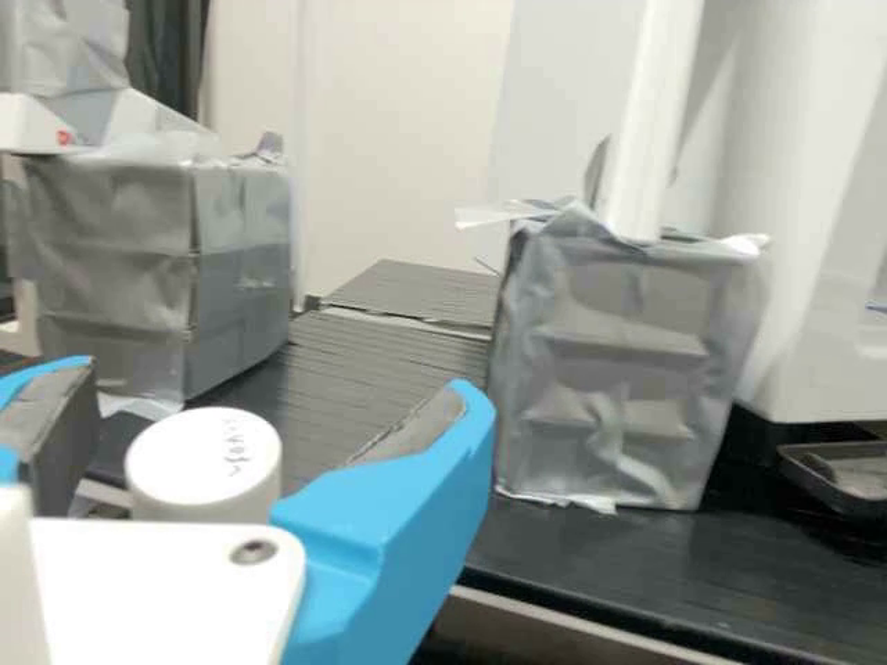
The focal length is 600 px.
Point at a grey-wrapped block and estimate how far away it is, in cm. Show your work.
Position in the image: (624, 338)
Edges: (587, 505), (641, 247)
Size in pixels = √((641 − 587)² + (505 − 247)²) = 264 px
Real size ≈ 10.9 cm
Depth = focal length × real size ÷ size in pixels = 600 × 10.9 ÷ 264 = 24.8 cm
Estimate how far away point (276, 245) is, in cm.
34.6
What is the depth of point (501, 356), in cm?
26.5
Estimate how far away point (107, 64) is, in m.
0.289
